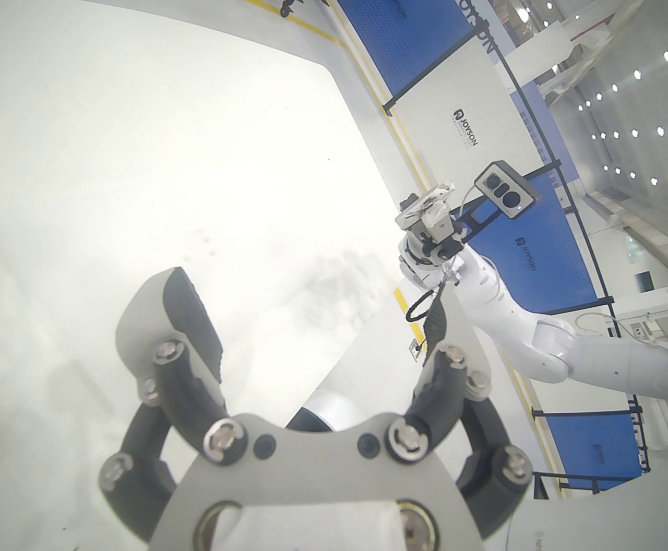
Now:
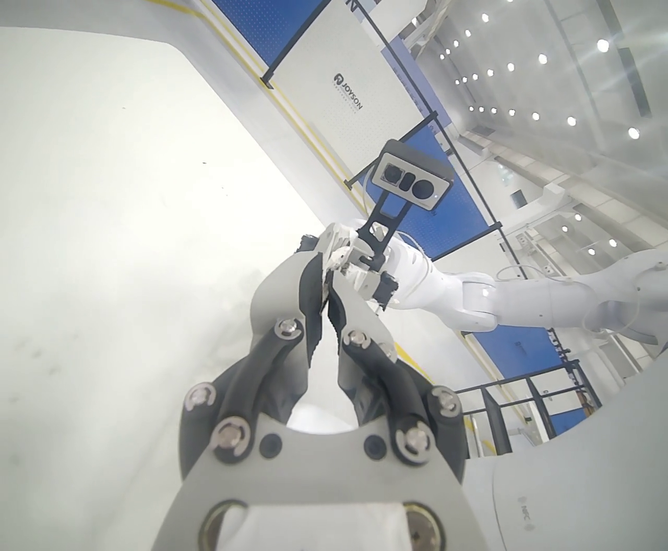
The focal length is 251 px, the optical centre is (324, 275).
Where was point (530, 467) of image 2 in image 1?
[557, 513]
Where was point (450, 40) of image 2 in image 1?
[592, 93]
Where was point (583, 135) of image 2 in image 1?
out of view
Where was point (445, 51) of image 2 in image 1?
[586, 103]
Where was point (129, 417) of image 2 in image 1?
[239, 305]
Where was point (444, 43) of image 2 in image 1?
[586, 94]
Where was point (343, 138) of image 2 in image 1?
[449, 171]
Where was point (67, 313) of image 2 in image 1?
[225, 226]
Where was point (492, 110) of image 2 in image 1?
[631, 175]
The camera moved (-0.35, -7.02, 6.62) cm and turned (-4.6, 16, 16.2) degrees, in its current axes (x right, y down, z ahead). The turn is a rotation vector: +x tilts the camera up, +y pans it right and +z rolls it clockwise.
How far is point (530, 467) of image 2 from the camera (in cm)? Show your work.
Same point in image 1: (557, 513)
Lens distortion: too large to triangulate
Depth by eye ≈ 32.8 cm
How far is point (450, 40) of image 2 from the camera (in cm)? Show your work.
Same point in image 1: (592, 93)
Lens distortion: too large to triangulate
Depth by eye ≈ 555.4 cm
